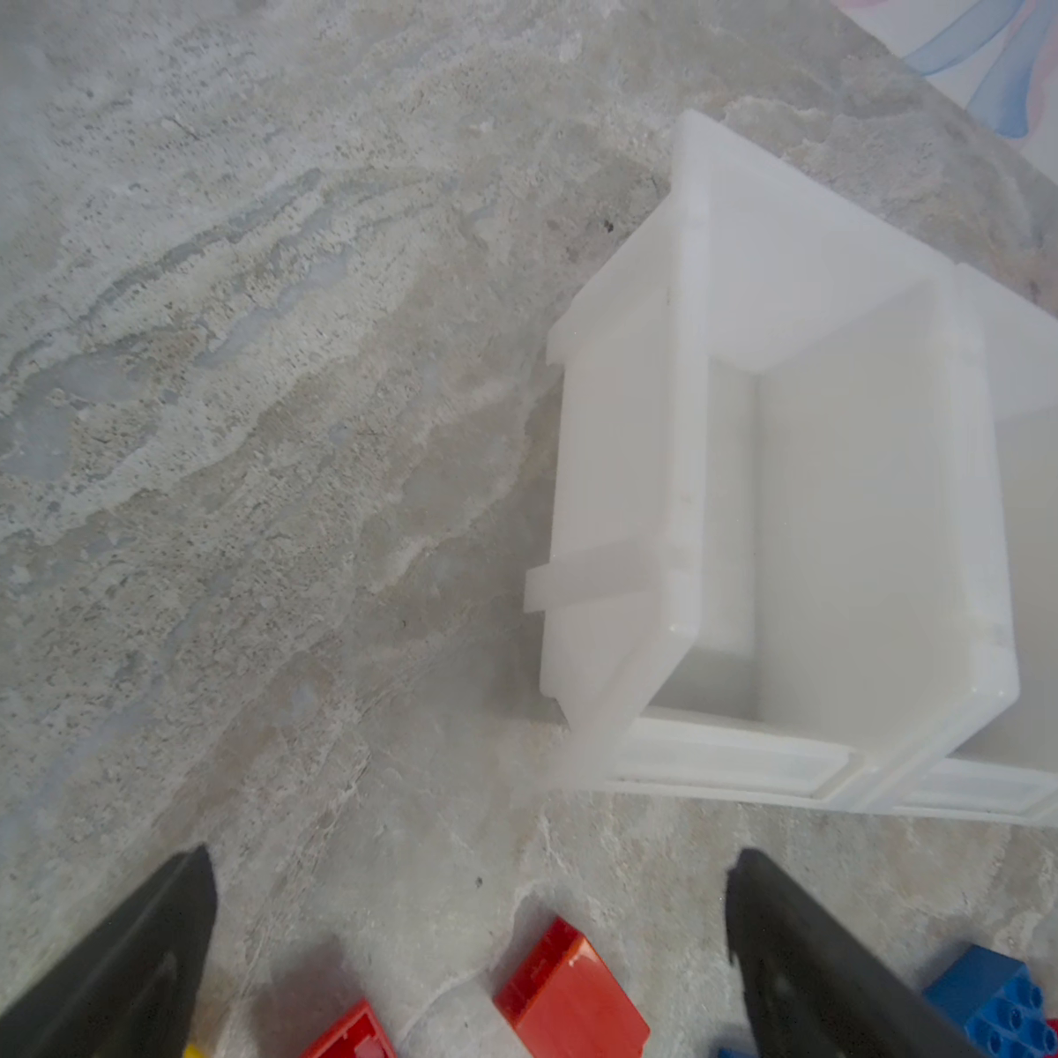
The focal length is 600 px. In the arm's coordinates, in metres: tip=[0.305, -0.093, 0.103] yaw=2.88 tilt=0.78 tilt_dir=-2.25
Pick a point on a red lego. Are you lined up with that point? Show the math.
Red lego: pixel (571, 999)
Where the gripper would land if it went straight down: (350, 794)
Gap right in the image ≈ 0.066 m
Gap up in the image ≈ -0.056 m
Image right, in the arm's axes = (cos(yaw), sin(yaw)) = (cos(2.88), sin(2.88)) = (-0.966, 0.259)
Image up, in the arm's axes = (-sin(yaw), cos(yaw)) = (-0.259, -0.966)
Move = gap right × image right + gap up × image up = 0.066 × (-0.966, 0.259) + (-0.056) × (-0.259, -0.966) = (-0.049, 0.071) m
Target = tip + move = (0.305, -0.093) + (-0.049, 0.071) = (0.256, -0.022) m
Length of the move = √((-0.049)² + 0.071²) = 0.086 m
Lined up (within 0.02 m)? 0.086 ≥ 0.02, so no
